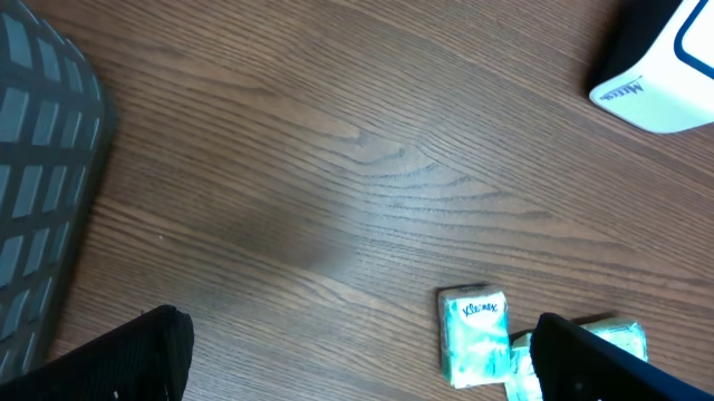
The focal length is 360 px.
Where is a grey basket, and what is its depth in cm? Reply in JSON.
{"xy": [56, 104], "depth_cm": 18.1}
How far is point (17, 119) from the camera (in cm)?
15.7
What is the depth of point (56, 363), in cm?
6.3
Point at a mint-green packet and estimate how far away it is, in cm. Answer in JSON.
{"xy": [472, 305], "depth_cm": 28.5}
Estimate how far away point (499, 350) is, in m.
0.28
